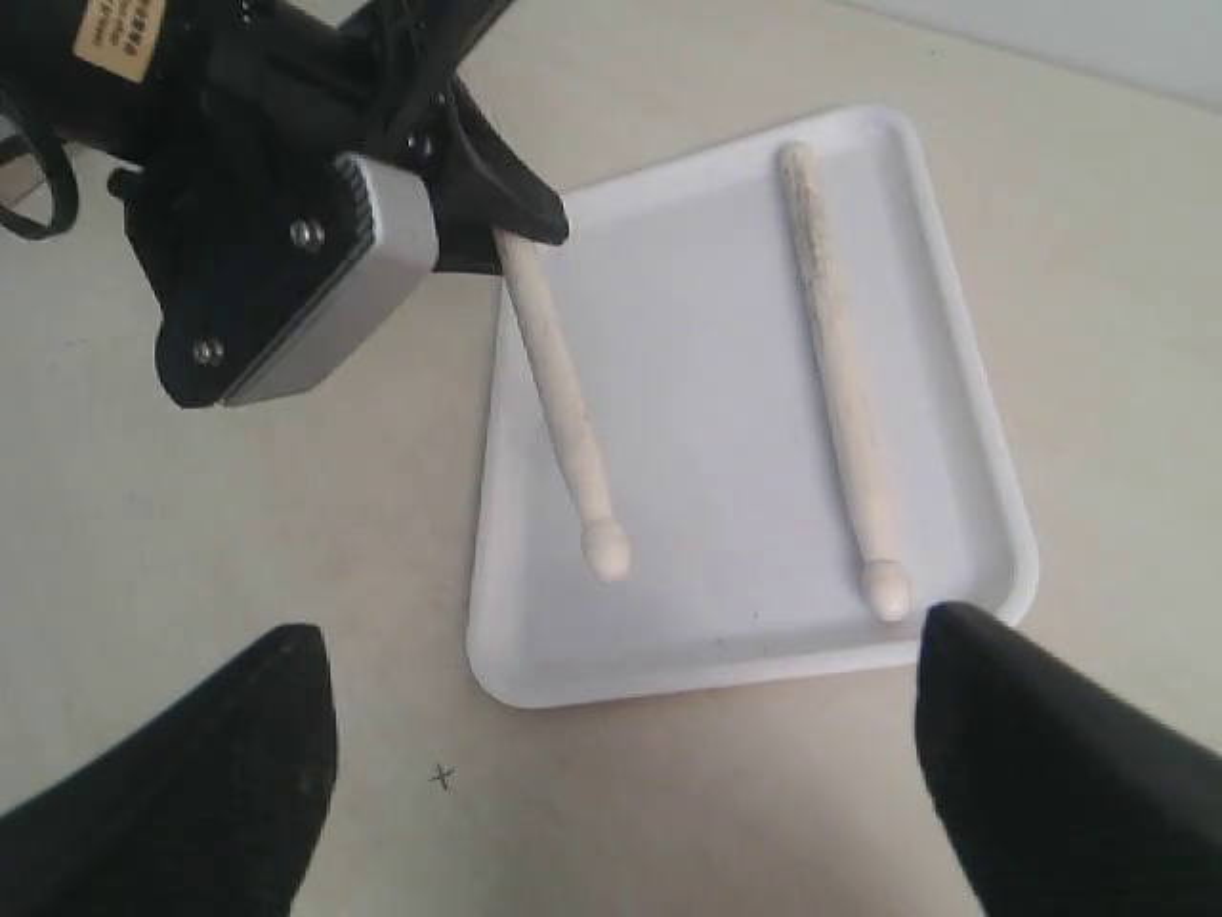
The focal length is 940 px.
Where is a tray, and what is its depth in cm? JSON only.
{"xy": [726, 610], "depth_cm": 33.1}
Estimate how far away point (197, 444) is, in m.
0.487
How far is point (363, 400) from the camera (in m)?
0.458
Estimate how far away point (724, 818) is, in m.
0.296
